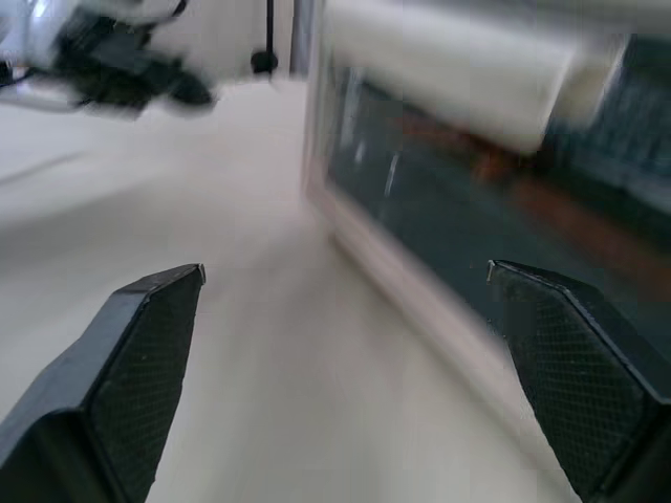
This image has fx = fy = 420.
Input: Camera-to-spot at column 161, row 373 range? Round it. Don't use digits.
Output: Seven centimetres.
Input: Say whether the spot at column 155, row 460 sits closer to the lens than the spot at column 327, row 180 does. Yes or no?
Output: Yes.
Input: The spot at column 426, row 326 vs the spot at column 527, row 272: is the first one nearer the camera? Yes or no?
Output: No.
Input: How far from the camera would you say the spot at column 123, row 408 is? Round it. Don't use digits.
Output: Six centimetres.
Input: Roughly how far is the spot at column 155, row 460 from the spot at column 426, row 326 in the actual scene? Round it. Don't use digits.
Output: Eighteen centimetres.
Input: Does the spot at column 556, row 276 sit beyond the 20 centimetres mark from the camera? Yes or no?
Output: No.
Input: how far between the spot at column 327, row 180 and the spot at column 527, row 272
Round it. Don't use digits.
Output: Twenty-three centimetres.
